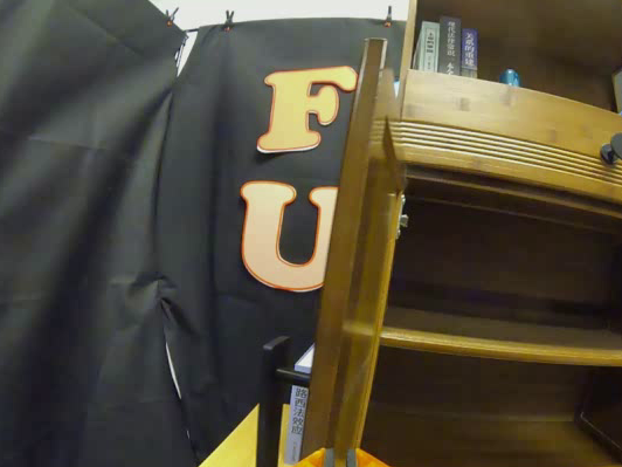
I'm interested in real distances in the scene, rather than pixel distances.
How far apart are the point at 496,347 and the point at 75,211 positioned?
90.7 centimetres

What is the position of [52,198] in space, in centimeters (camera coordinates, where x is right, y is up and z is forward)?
(-58.9, 10.5, 70.1)

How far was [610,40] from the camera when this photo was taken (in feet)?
1.823

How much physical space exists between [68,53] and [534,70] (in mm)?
1148

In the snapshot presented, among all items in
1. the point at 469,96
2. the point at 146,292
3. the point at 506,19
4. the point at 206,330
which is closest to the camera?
the point at 469,96

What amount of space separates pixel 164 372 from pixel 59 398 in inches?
14.26

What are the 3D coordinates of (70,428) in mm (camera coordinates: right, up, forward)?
(-647, -544, 699)

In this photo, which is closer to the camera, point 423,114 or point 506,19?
point 423,114

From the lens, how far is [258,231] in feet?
3.446

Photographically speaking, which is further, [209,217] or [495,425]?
[209,217]

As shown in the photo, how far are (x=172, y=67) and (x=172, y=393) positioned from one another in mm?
1194

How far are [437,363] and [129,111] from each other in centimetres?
109.3

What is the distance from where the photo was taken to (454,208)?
29.56 inches

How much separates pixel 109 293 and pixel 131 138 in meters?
0.483

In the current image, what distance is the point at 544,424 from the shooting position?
0.665 meters

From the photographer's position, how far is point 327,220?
1.002m

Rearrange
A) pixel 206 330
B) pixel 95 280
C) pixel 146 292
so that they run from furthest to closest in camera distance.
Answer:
pixel 206 330 > pixel 146 292 > pixel 95 280

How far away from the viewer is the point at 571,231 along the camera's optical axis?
0.691 m

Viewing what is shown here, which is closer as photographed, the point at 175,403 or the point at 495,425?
the point at 495,425

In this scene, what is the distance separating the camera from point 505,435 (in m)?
0.625

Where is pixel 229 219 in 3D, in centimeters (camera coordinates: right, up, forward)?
(-23.9, 4.9, 108.3)

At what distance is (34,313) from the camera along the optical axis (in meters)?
0.651

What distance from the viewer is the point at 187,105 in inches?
43.54
